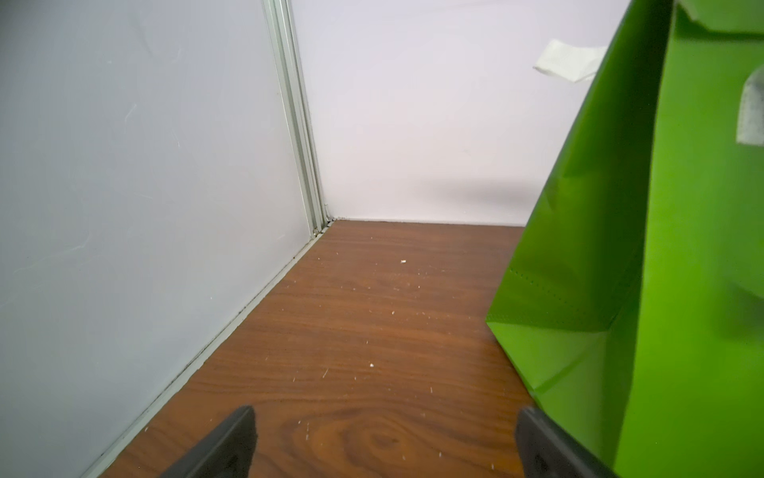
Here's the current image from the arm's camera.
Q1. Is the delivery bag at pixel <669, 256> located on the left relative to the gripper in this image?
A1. no

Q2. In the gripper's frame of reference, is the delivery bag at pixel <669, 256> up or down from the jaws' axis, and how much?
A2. up by 4.1 cm

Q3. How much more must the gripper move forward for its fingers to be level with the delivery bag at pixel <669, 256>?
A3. 3.2 cm

